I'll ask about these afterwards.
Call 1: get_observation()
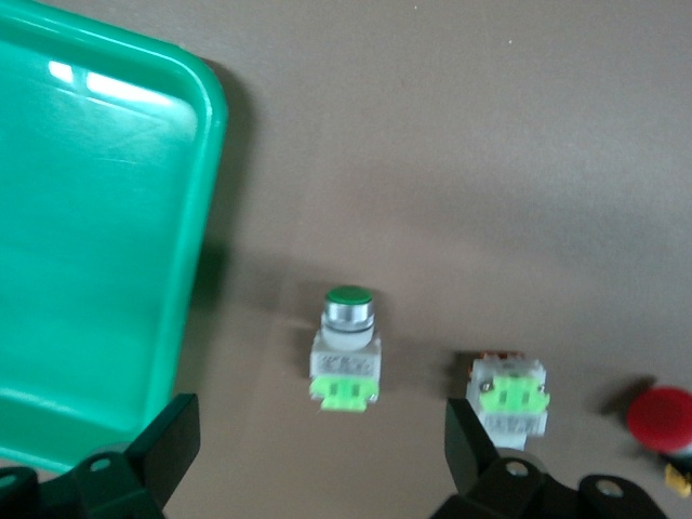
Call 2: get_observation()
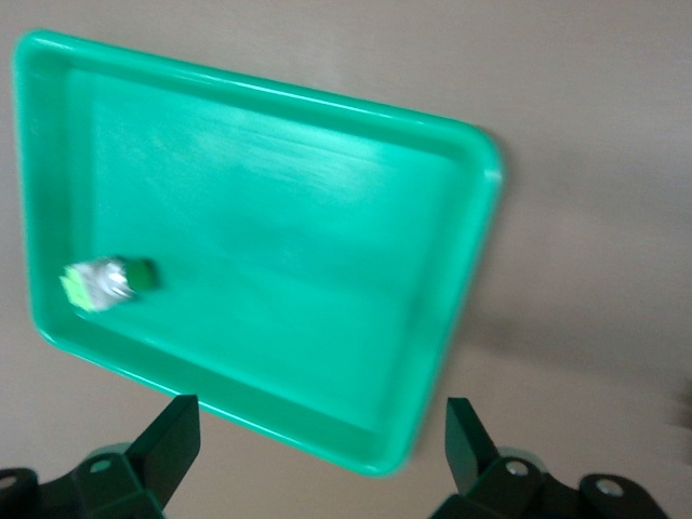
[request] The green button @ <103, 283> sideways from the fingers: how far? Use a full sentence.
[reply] The lateral move that lines the hand up with the green button @ <103, 283> is 18.1 cm left.
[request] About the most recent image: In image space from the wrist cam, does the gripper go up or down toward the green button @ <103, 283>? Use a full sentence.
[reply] The gripper, to aim squarely at the green button @ <103, 283>, must move in the image up.
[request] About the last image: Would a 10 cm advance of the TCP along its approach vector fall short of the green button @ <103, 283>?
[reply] Yes.
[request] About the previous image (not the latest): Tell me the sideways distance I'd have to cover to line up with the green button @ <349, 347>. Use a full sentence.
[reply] Relative to the jaws, the side-to-side position of the green button @ <349, 347> is 1.0 cm right.
